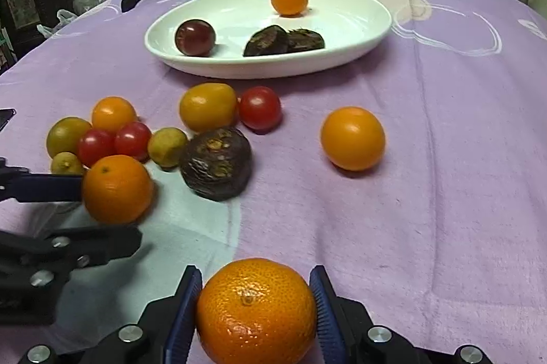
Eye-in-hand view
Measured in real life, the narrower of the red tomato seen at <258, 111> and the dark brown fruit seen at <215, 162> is the red tomato.
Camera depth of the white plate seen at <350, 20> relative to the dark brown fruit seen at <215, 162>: farther.
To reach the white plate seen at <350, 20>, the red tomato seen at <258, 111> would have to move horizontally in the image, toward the right.
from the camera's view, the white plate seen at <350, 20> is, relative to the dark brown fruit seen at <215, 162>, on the right.
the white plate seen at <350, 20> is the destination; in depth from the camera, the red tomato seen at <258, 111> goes farther
